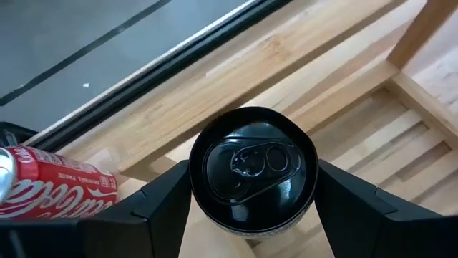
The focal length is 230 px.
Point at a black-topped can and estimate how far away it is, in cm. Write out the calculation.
Pixel: (253, 160)
Endpoints: (253, 107), (253, 237)
Size in pixels = 237 - 107 = 130 px
True size ≈ 5.5 cm
Distance from the camera = focal length * true size / size in pixels = 230 * 5.5 / 130 = 9.7 cm
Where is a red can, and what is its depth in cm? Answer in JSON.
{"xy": [53, 186], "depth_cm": 18.5}
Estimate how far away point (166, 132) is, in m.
0.11
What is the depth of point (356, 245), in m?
0.07
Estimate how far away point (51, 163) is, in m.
0.19
